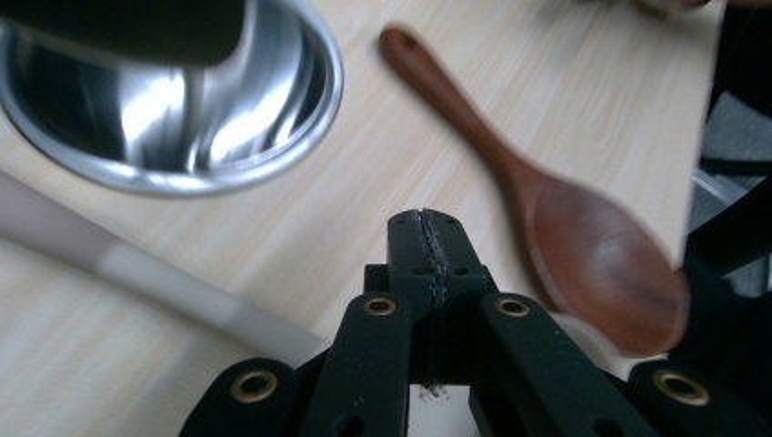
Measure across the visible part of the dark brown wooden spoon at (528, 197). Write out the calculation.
True size ≈ 20.7 cm
Opposite edges: (380, 49), (674, 343)
Apparent size = √((674 - 380)² + (343 - 49)²) = 416 px
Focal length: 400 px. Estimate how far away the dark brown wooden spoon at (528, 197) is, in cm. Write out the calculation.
Depth = focal length · true size / apparent size = 400 · 20.7 / 416 = 19.9 cm
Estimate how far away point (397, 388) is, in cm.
5.3
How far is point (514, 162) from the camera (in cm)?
19.9
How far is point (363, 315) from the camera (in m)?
0.07
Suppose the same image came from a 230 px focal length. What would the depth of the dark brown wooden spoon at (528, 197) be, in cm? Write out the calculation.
Depth = focal length · true size / apparent size = 230 · 20.7 / 416 = 11.4 cm
